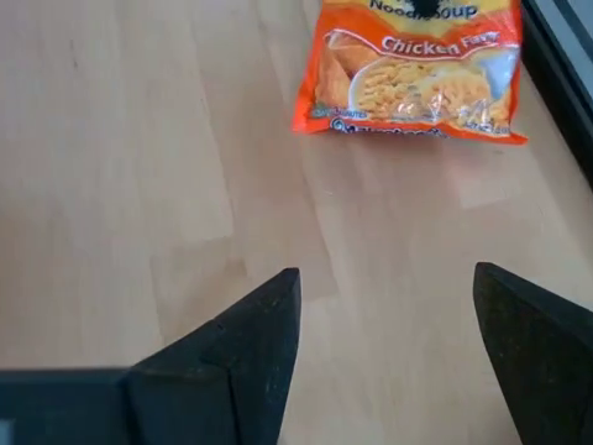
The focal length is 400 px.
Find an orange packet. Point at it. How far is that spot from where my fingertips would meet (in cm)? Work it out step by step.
Where the fingertips would meet: pixel (380, 290), depth ≈ 10.9 cm
Orange packet: pixel (410, 74), depth ≈ 24.0 cm
Forward = object depth − fingertip depth = 24.0 − 10.9 = 13.1 cm
Right of the fingertips ≈ 3.1 cm
Down from the fingertips ≈ -10.6 cm
Straight-line distance = √(forward² + right² + down²) = √(13.1² + 3.1² + (-10.6)²) = 17.1 cm
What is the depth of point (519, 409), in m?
0.082
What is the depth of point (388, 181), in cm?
25.4
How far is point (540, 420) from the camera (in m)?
0.074
